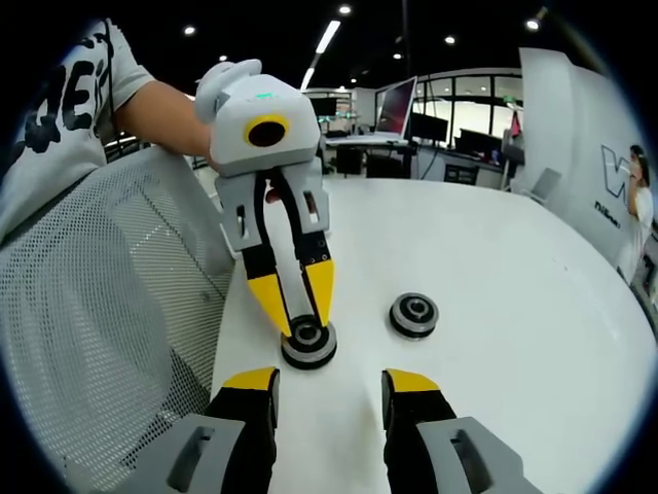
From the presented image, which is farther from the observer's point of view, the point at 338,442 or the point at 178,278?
the point at 178,278

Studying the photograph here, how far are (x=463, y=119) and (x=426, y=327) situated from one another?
13.239 ft

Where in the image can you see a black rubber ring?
[309,348]

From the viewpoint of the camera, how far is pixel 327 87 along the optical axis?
378.8 cm

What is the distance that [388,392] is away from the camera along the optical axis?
0.09 m

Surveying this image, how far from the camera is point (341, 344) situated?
0.17 metres

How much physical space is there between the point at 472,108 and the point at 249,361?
13.385 ft

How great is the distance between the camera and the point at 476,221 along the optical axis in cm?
37.1

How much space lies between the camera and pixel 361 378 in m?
0.14

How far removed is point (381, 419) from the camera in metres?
0.12

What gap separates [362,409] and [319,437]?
36 mm

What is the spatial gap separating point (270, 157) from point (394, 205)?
32.5 cm

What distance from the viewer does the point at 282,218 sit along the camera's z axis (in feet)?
1.16

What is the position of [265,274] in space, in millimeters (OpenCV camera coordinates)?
(-44, 8, 142)

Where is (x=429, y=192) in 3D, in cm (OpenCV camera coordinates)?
(25.1, -17.8, 49.2)

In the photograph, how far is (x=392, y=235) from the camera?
309 mm

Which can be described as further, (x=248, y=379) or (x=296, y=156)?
(x=296, y=156)

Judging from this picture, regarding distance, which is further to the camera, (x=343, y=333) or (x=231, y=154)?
(x=343, y=333)
